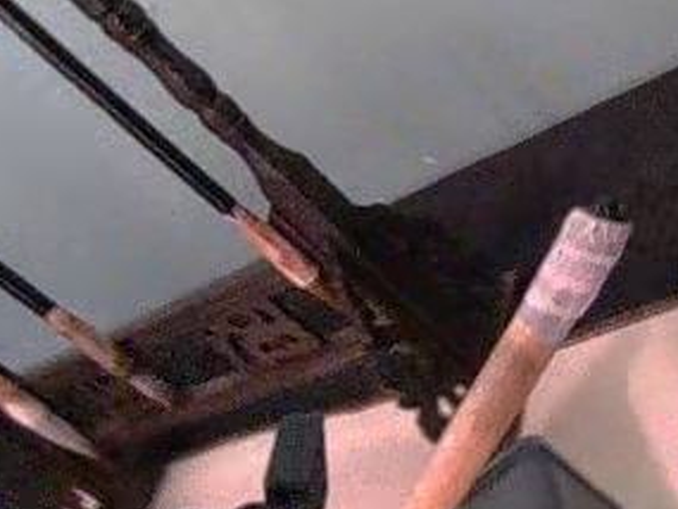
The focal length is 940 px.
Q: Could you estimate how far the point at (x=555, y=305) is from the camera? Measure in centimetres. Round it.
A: The camera is 22 centimetres from the point at (x=555, y=305).
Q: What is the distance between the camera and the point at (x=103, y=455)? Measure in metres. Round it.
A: About 0.52 metres from the camera.
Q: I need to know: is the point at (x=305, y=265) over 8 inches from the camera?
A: Yes
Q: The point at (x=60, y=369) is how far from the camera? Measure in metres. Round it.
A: Its depth is about 0.45 metres.
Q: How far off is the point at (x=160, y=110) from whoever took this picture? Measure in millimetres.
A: 575 millimetres from the camera.
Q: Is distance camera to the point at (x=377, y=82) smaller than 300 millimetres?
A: No
